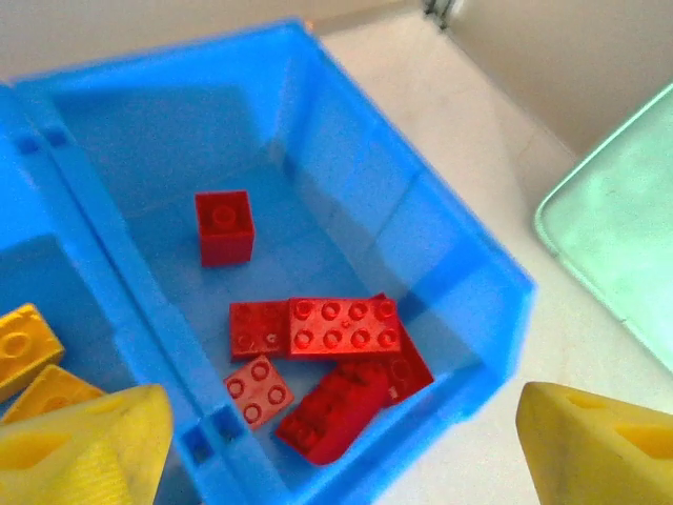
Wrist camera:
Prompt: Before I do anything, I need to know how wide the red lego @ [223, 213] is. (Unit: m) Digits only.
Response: 0.031

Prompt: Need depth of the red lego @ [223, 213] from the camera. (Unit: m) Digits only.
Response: 0.249

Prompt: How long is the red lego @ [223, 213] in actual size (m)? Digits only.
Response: 0.045

